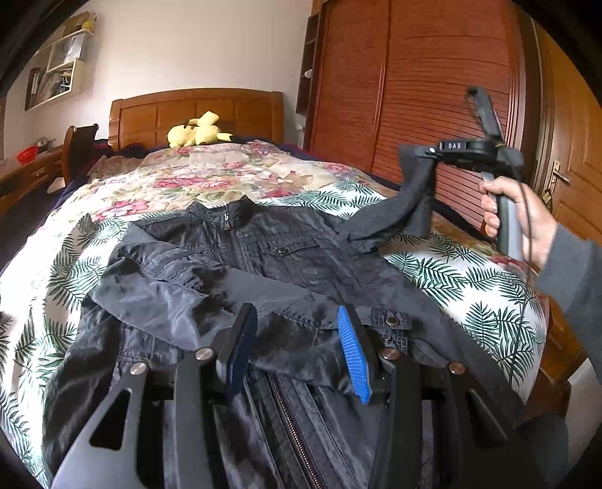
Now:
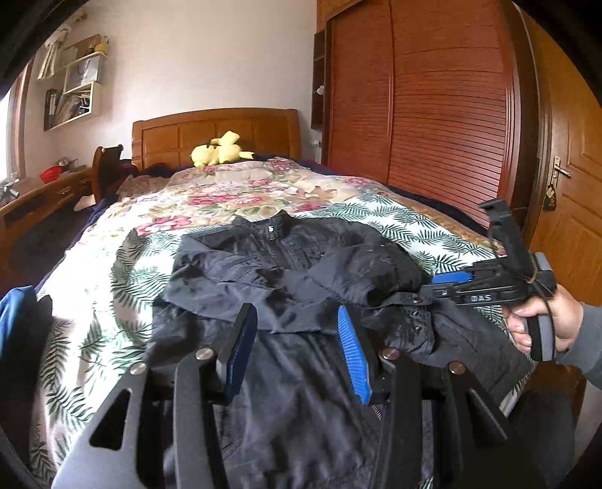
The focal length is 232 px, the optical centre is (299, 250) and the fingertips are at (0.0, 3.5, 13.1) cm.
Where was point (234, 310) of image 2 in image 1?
[162, 319]
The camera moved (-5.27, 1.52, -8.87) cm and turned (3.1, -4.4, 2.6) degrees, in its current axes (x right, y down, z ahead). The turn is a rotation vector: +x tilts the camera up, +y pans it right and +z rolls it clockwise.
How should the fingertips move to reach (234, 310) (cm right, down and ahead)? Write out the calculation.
Match in image 1: (162, 319)
Lens distortion: too large to triangulate
Depth by eye ~ 33.7 cm
Right of the camera ~ -9.8 cm
Down from the camera ~ 9.3 cm
From the fingertips = (right, down, depth) - fingertips = (-9.8, 9.3, 33.7) - (0.0, 3.5, 13.1) = (-9.8, 5.8, 20.6) cm
Between the fingers? no
